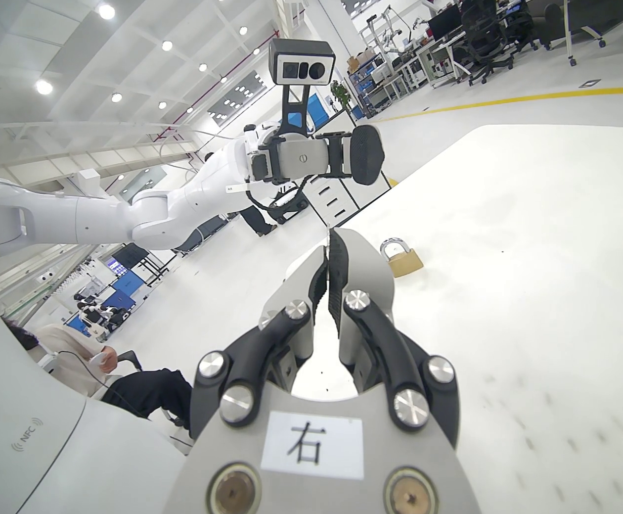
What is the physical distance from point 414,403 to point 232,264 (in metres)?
4.04

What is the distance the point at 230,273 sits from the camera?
3.58m

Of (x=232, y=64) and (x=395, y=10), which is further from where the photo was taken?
(x=232, y=64)

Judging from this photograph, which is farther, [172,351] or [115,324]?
[115,324]

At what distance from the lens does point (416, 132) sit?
3321mm

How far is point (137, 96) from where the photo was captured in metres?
4.51

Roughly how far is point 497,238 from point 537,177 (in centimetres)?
11.8

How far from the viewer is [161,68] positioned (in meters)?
4.25

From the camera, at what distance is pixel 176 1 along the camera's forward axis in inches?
121.31

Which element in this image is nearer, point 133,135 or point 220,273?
point 220,273

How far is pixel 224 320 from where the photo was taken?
2.57 metres

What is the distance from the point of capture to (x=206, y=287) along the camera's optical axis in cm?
370.0

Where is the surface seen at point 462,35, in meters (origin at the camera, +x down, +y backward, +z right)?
(-3.450, -3.189, 2.370)

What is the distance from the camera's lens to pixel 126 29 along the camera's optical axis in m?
2.98

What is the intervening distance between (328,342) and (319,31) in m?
6.45

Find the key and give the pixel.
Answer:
(327, 233)

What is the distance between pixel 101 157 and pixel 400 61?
7.11 m

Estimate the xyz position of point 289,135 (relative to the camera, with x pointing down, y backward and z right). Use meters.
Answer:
(-0.147, -0.274, -0.024)
